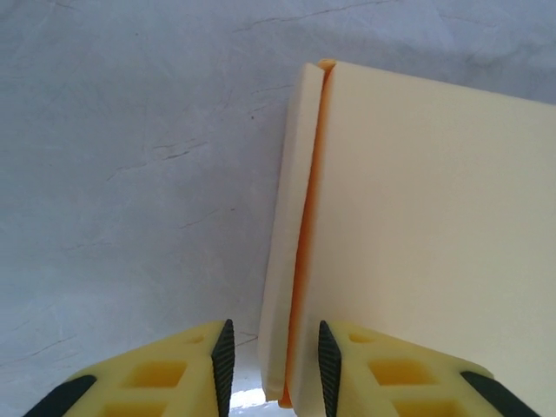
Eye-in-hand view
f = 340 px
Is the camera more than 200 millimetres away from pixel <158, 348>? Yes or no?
No

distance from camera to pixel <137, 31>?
128 millimetres

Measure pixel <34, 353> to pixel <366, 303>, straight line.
122 millimetres

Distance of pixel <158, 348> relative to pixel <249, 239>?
69 millimetres

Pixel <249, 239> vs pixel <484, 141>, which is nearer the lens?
Pixel <484, 141>

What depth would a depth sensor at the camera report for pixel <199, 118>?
133 millimetres

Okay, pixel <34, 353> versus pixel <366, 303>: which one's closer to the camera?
Pixel <366, 303>

